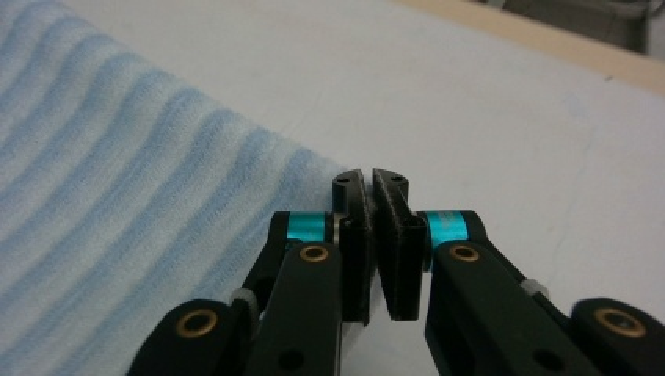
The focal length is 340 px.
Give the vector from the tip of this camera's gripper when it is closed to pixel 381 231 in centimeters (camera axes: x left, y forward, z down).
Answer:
(-0.4, -2.3, 0.5)

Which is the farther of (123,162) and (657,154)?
(657,154)

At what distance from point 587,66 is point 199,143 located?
22.8 cm

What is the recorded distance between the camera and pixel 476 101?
0.187 meters

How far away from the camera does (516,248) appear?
0.139 metres

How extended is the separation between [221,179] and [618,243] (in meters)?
0.162

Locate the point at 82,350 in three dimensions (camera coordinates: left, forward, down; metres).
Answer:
(0.085, 0.115, 0.055)

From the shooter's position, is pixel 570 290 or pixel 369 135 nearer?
pixel 570 290

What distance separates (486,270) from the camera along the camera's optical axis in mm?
63

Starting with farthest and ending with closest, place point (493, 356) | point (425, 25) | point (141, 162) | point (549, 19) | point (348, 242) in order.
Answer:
point (549, 19) > point (425, 25) > point (141, 162) > point (348, 242) > point (493, 356)

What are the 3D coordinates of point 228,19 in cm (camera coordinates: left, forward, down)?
(6.9, 22.7, -11.3)

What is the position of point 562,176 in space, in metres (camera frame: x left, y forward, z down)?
(-0.108, 0.160, -0.005)

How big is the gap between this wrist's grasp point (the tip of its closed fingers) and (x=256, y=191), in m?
0.036

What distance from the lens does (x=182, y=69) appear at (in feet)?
0.647

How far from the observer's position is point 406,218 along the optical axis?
0.080m

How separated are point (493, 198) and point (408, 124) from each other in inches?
2.17

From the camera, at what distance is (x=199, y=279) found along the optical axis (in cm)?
10.4

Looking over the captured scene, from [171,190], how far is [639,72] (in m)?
0.266

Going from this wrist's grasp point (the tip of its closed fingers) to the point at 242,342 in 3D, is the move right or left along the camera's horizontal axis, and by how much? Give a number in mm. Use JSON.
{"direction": "left", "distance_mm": 23}

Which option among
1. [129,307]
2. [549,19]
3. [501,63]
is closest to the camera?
[129,307]

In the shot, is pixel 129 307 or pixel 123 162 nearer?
pixel 129 307

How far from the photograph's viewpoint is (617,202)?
0.152 metres

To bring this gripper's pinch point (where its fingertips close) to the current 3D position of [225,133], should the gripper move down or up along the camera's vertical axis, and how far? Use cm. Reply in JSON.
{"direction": "up", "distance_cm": 2.7}

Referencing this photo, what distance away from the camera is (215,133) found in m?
0.131

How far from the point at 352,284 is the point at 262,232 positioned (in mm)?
43

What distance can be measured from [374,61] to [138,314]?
0.174 meters

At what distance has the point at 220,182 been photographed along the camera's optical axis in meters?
0.124
